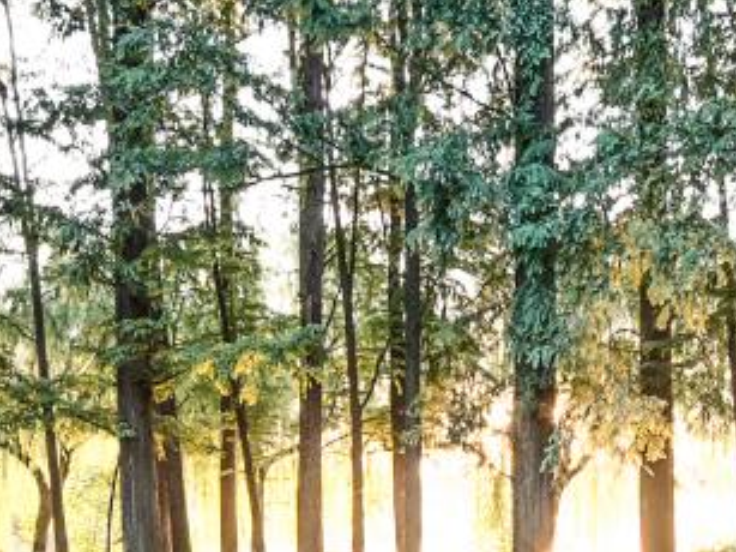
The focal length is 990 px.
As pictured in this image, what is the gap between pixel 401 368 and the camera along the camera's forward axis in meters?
16.5

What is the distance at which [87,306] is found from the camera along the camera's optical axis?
1903 cm

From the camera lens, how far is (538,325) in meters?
10.0

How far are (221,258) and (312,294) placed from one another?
1538mm

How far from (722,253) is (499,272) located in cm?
482

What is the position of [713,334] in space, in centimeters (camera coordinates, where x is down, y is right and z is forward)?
(67, 393, 1110)

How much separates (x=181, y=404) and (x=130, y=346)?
6202 millimetres

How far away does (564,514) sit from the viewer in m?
20.8

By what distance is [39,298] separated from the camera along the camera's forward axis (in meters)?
17.2

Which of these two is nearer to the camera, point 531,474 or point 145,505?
point 531,474

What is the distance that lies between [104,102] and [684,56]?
714 cm

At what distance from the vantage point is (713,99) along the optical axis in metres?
9.53

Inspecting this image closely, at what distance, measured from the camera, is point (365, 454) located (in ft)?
64.5

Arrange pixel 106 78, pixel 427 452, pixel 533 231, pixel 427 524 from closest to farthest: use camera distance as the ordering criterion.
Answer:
pixel 533 231 < pixel 106 78 < pixel 427 452 < pixel 427 524

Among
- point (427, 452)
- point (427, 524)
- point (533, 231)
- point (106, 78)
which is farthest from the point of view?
point (427, 524)

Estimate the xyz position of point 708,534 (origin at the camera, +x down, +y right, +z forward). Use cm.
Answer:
(785, 1037, 2948)

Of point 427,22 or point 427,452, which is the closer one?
point 427,22

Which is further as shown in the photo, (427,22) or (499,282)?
(499,282)

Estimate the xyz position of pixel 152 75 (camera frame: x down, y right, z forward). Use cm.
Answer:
(-231, -249, 1160)

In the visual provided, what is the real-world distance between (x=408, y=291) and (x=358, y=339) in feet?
10.8

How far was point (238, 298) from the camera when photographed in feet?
59.0

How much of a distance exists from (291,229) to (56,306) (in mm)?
6774

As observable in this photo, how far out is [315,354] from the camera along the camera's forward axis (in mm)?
14203
